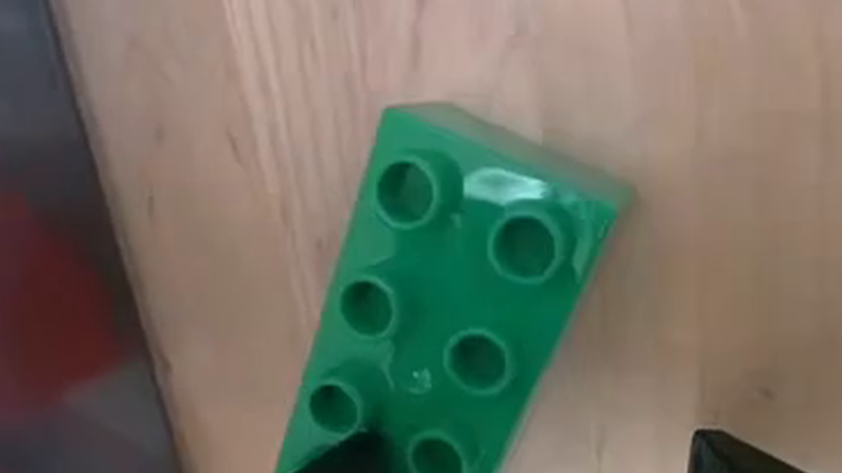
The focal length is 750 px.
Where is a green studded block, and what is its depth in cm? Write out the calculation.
Pixel: (450, 340)
Edges: (325, 295), (533, 389)
Size in the image = √((533 − 325)² + (389 − 295)²) = 228 px
Actual size ≈ 3.0 cm
Distance from the camera = focal length × actual size / size in the image = 750 × 3.0 / 228 = 9.9 cm
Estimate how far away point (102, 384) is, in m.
0.126
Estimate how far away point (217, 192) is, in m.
0.117
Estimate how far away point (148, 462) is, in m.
0.135
